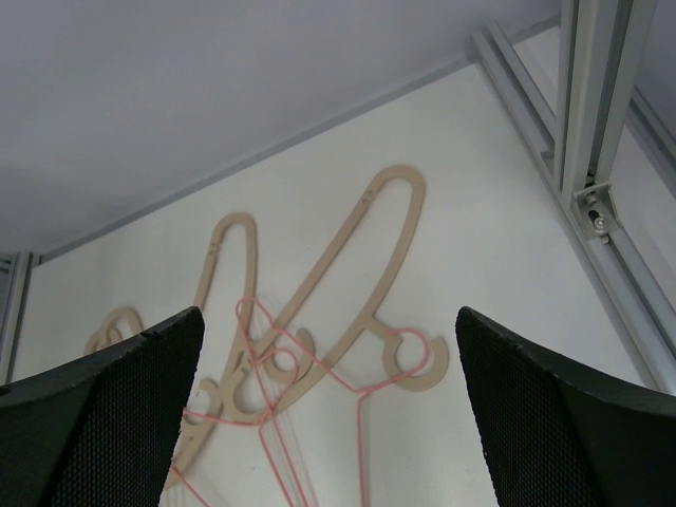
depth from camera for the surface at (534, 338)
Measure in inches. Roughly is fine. The range from the camera to the surface at (534, 338) is 18 inches.
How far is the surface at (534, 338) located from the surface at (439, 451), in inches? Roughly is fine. The segment joining the surface at (534, 338) and the surface at (439, 451) has a length of 6 inches.
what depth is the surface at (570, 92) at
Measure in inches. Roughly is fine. Looking through the camera, the surface at (570, 92) is about 12 inches away.
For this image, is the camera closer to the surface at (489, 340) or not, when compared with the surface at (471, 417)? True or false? True.
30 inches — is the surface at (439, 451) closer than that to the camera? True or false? True.
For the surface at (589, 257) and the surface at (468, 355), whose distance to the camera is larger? When the surface at (589, 257) and the surface at (468, 355) are compared by camera distance, the farther is the surface at (589, 257).
